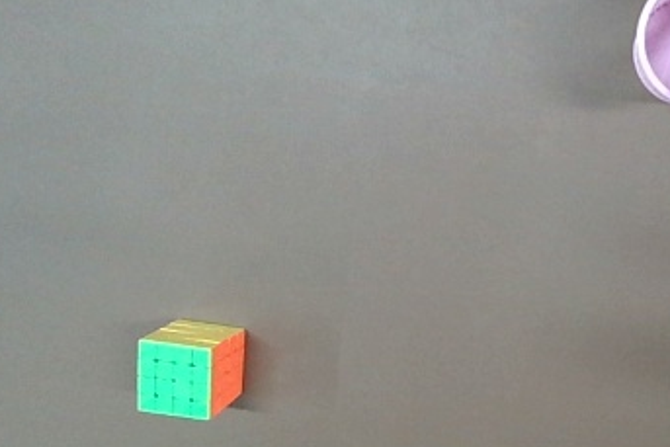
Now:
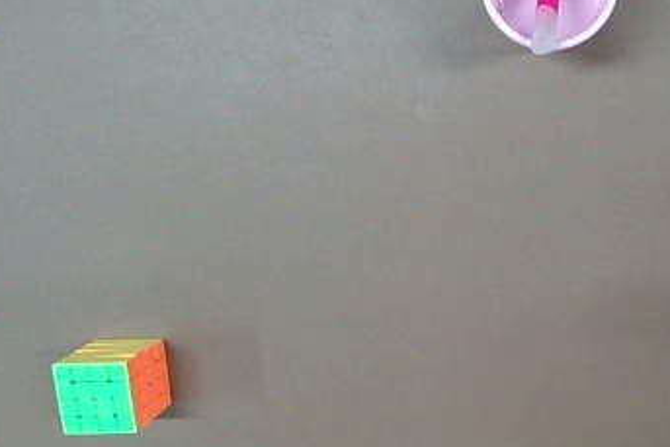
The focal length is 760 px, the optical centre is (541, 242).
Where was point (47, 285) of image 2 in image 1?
[142, 259]
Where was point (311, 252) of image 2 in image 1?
[407, 267]
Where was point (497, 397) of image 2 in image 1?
[567, 438]
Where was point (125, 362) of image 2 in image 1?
[211, 348]
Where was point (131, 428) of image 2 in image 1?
[205, 414]
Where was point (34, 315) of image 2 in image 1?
[123, 286]
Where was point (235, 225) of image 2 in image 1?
[337, 228]
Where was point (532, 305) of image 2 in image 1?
[618, 352]
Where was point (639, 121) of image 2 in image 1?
out of view
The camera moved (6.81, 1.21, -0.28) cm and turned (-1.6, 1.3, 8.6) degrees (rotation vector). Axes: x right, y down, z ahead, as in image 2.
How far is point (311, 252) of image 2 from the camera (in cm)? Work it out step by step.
Match in image 1: (407, 267)
Lens distortion: small
Without the rotation = (407, 267) rotated by (1.6, -1.3, -8.6) degrees = (393, 267)
Parallax in x = 393 - 311 = 82 px
Pixels from centre = 393 - 541 = -148 px
Depth = (focal length * move right - pixels from centre * move ahead) / parallax = (760 * 6.81 - (-148) * (-0.28)) / 82 = (5175.6 - 41.44) / 82 = 5134.16 / 82 = 62.6 cm
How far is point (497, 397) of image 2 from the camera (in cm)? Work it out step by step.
Match in image 1: (567, 438)
Lens distortion: small
Without the rotation = (567, 438) rotated by (1.6, -1.3, -8.6) degrees = (577, 411)
Parallax in x = 577 - 497 = 80 px
Pixels from centre = 577 - 541 = 36 px
Depth = (focal length * move right - pixels from centre * move ahead) / parallax = (760 * 6.81 - 36 * (-0.28)) / 80 = (5175.6 - (-10.08)) / 80 = 5185.68 / 80 = 64.8 cm
